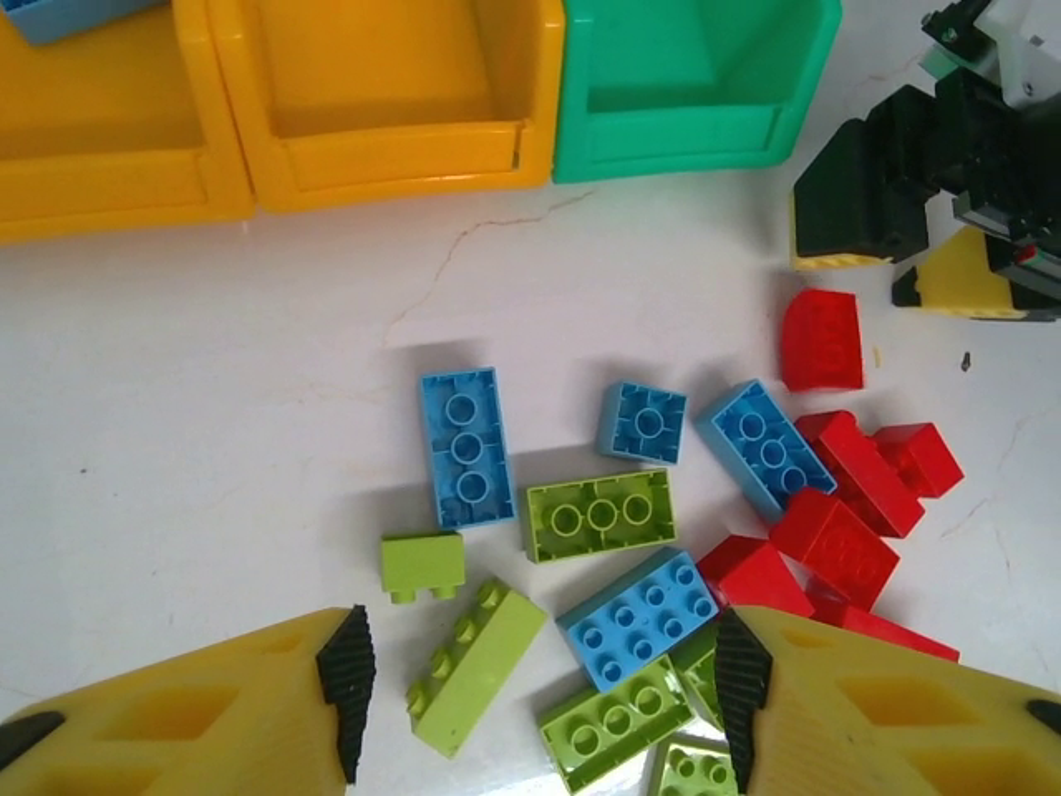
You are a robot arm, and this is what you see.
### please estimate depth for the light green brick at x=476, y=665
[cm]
24.8 cm

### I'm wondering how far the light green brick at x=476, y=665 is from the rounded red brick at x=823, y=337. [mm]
215 mm

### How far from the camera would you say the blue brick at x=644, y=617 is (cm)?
27.7 cm

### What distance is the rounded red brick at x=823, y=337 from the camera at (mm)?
309 mm

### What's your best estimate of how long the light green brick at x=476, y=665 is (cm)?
6.4 cm

